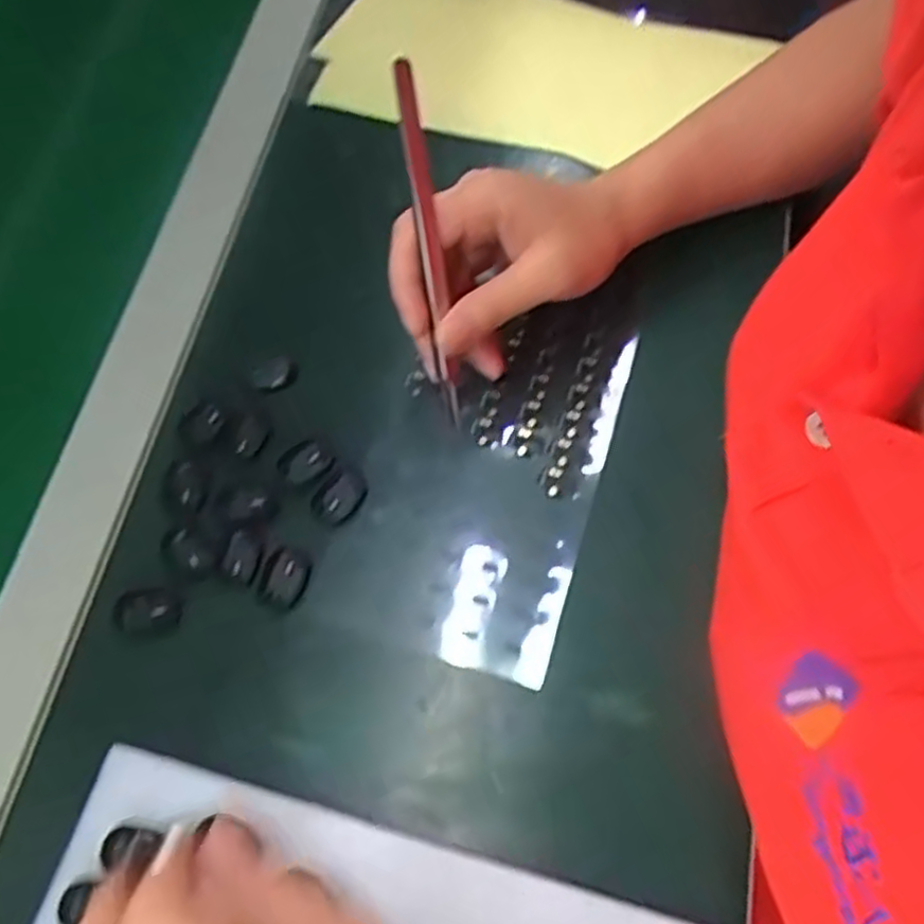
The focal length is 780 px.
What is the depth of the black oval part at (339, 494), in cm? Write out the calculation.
Edge pixels: (361, 475), (320, 519)
Physical size across the view ~ 2.8 cm
Apparent size = sqrt((361 - 320)**2 + (519 - 475)**2) = 60 px
Distance = focal length * physical size / apparent size = 780 * 2.8 / 60 = 36.4 cm
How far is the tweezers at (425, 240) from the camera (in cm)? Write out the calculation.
Edge pixels: (402, 56), (455, 424)
Physical size across the view ~ 16.2 cm
Apparent size = sqrt((455 - 402)**2 + (424 - 56)**2) = 372 px
Distance = focal length * physical size / apparent size = 780 * 16.2 / 372 = 34.0 cm
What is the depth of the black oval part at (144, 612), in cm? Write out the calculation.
Edge pixels: (113, 612), (182, 612)
Physical size across the view ~ 3.1 cm
Apparent size = 182 - 113 = 69 px
Distance = focal length * physical size / apparent size = 780 * 3.1 / 69 = 35.0 cm
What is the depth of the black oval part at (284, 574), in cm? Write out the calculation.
Edge pixels: (295, 549), (275, 607)
Physical size across the view ~ 2.8 cm
Apparent size = sqrt((295 - 275)**2 + (607 - 549)**2) = 61 px
Distance = focal length * physical size / apparent size = 780 * 2.8 / 61 = 35.8 cm
